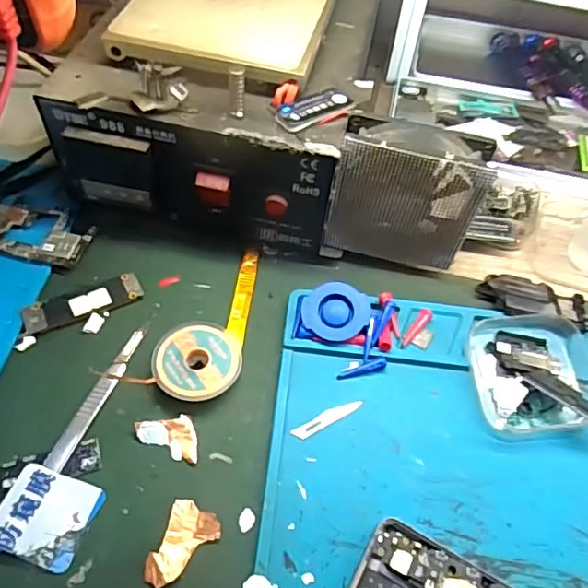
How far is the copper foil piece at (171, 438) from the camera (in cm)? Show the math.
Opposite edges: (136, 438), (197, 438)
Actual span ≈ 3.0 cm
Span in pixels = 197 − 136 = 61 px
Focal length ≈ 540 px
Distance from the camera = focal length × actual span / span in pixels = 540 × 3.0 / 61 = 26.6 cm
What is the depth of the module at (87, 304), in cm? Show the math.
Opposite edges: (22, 326), (141, 286)
Actual span ≈ 7.2 cm
Span in pixels = √((141 − 22)² + (326 − 286)²) = 126 px
Distance from the camera = focal length × actual span / span in pixels = 540 × 7.2 / 126 = 30.9 cm
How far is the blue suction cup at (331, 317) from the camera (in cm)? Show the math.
Opposite edges: (300, 312), (371, 312)
Actual span ≈ 4.0 cm
Span in pixels = 371 − 300 = 71 px
Distance from the camera = focal length × actual span / span in pixels = 540 × 4.0 / 71 = 30.4 cm
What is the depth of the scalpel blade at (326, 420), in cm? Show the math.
Opposite edges: (294, 437), (360, 400)
Actual span ≈ 3.9 cm
Span in pixels = √((360 − 294)² + (437 − 400)²) = 76 px
Distance from the camera = focal length × actual span / span in pixels = 540 × 3.9 / 76 = 27.7 cm
